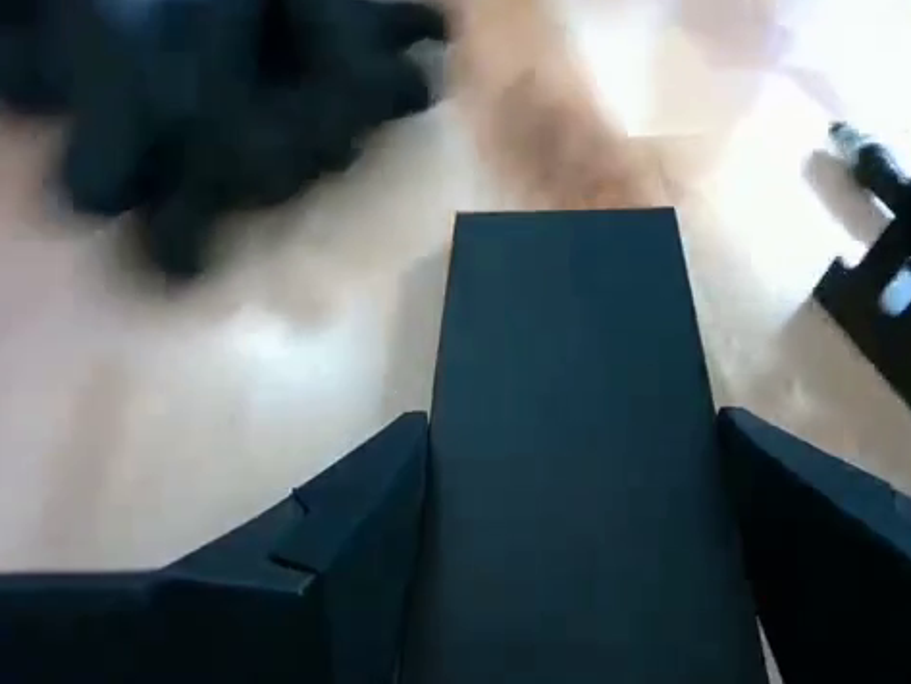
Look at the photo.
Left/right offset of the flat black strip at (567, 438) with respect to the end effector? Around 0.6 cm left.
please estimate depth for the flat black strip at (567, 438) 9.2 cm.
